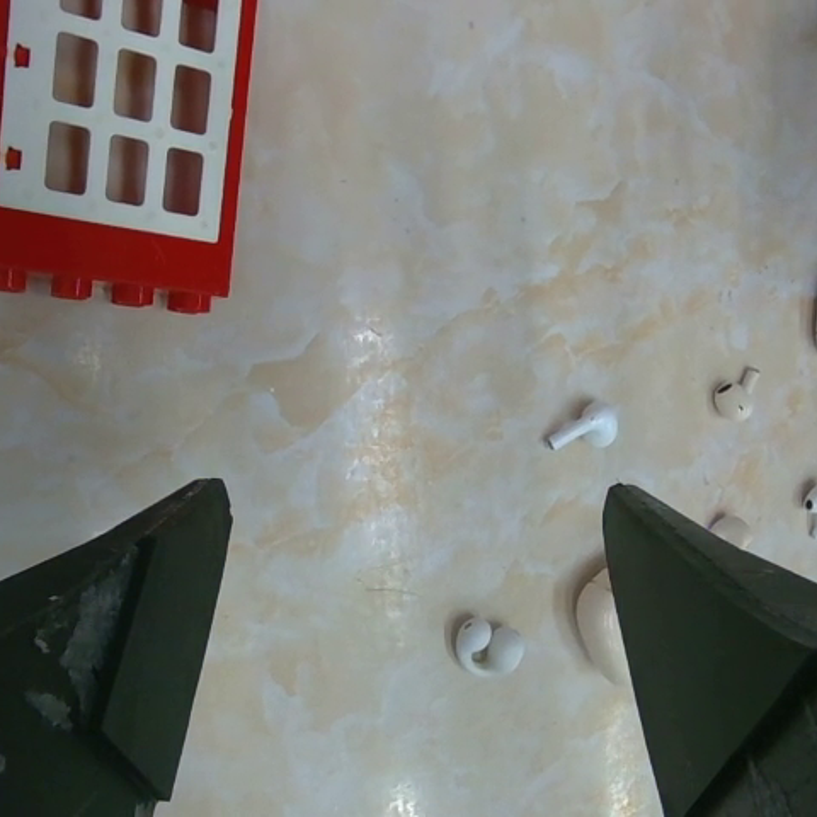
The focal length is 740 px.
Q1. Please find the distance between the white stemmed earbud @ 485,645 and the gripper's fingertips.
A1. 0.16 m.

